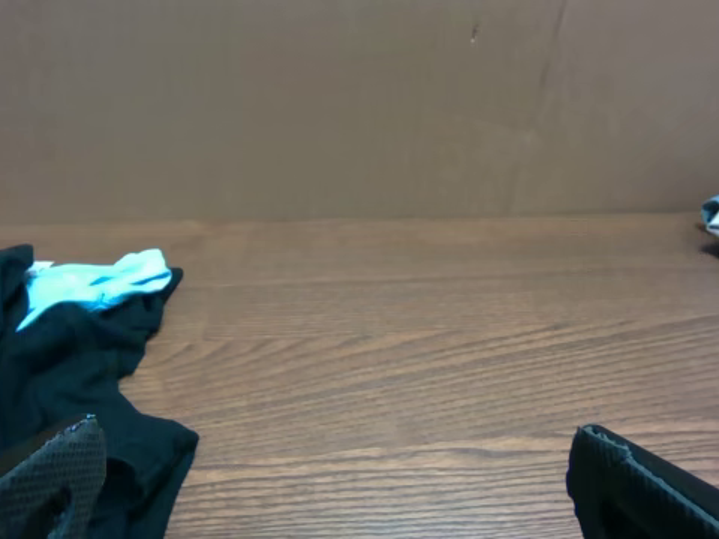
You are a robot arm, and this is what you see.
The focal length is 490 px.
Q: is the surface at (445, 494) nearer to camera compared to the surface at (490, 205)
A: yes
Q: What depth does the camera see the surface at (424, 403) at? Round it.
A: around 35 cm
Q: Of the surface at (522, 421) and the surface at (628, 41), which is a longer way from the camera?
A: the surface at (628, 41)
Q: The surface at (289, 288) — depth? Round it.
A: around 47 cm
